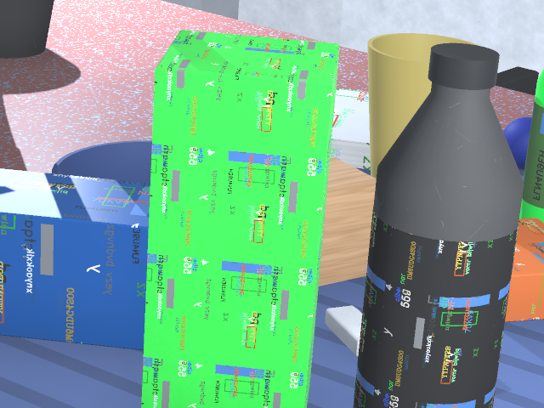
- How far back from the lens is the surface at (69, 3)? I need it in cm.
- 147.5cm
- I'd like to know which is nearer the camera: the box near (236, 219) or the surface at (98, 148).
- the box near (236, 219)
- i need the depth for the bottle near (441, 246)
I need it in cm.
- 60.6cm
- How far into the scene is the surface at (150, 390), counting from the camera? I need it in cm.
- 64.0cm
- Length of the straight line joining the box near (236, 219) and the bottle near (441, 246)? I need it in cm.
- 9.0cm
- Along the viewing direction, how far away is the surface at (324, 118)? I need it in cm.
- 58.7cm
